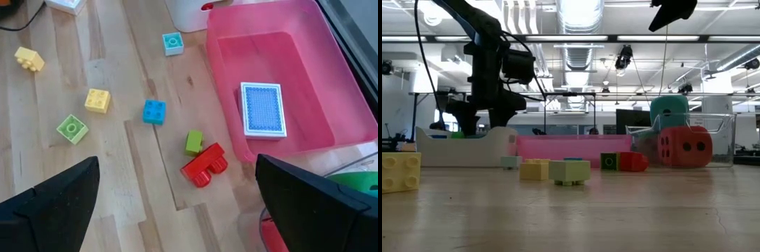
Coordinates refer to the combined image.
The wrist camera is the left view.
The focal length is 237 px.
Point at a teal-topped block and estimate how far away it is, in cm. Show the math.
Position in the image: (173, 43)
Edge pixels: (171, 32), (174, 54)
Size in pixels = √((174 − 171)² + (54 − 32)²) = 22 px
Physical size ≈ 4.0 cm
Distance = focal length × physical size ÷ size in pixels = 237 × 4.0 ÷ 22 = 43.1 cm
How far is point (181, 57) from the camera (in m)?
0.42
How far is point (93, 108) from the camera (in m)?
0.37
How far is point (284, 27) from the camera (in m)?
0.44
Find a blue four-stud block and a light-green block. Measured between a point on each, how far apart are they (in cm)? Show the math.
Blue four-stud block: pixel (154, 112), depth ≈ 36.5 cm
Light-green block: pixel (71, 130), depth ≈ 35.9 cm
Difference in the image plane ≈ 12.8 cm
Depth difference = 36.5 − 35.9 = 0.6 cm
Straight-line distance = √(difference in the image plane² + depth difference²) = √(12.8² + 0.6²) = 12.8 cm
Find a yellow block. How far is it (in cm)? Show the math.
Position in the image: (97, 101)
Edge pixels: (86, 98), (109, 103)
Size in pixels = √((109 − 86)² + (103 − 98)²) = 24 px
Physical size ≈ 3.6 cm
Distance = focal length × physical size ÷ size in pixels = 237 × 3.6 ÷ 24 = 35.6 cm
